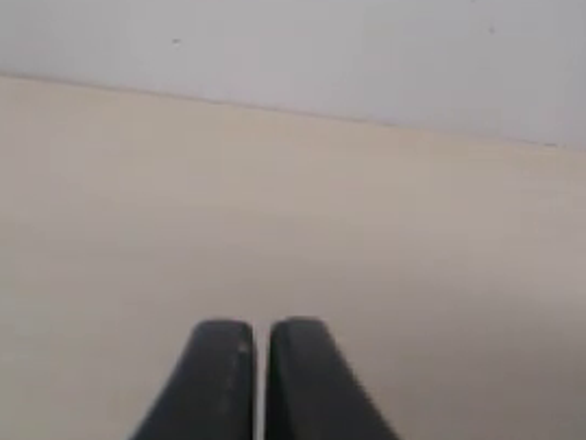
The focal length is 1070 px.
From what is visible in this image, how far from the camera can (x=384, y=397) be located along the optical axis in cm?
52.3

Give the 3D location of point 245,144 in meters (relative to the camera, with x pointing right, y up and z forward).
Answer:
(-0.032, 0.050, 0.708)

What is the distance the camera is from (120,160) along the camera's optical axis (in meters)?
0.673

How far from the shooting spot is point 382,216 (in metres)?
0.654

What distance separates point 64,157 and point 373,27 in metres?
0.218

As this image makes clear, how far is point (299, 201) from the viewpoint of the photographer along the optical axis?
65.7cm

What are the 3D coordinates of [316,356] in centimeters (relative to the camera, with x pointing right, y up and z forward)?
(0.2, -1.3, 10.8)

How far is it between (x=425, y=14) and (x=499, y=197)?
126 millimetres

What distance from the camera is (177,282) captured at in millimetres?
577

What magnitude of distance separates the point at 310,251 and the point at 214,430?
0.521 meters

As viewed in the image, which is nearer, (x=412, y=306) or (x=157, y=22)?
(x=412, y=306)

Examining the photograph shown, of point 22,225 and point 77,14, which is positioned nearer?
point 22,225

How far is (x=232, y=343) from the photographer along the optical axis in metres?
0.110

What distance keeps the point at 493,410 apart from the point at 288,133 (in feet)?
0.874

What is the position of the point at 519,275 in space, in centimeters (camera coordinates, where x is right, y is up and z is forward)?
(12.7, -3.0, 61.8)

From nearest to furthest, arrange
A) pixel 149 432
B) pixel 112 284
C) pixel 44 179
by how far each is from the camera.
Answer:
pixel 149 432 < pixel 112 284 < pixel 44 179

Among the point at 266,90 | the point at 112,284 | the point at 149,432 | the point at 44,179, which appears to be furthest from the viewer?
the point at 266,90

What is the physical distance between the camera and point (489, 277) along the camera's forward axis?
613 millimetres

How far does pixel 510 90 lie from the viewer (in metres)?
0.717

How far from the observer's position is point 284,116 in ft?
2.442

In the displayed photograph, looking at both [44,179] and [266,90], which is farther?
[266,90]

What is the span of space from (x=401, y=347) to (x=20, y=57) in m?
0.353

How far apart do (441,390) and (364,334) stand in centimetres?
5.0
